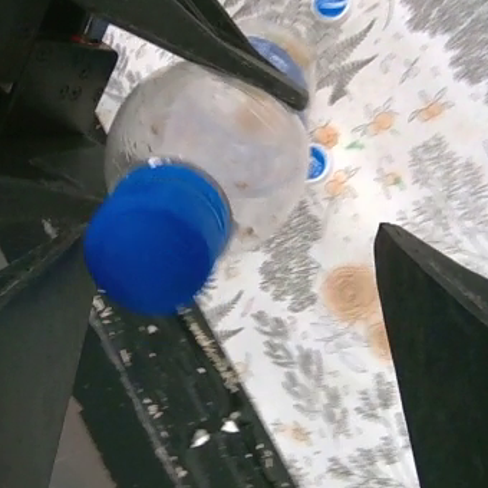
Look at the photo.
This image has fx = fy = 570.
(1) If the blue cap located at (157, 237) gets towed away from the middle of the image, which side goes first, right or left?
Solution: left
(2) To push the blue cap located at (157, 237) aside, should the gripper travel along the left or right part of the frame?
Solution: left
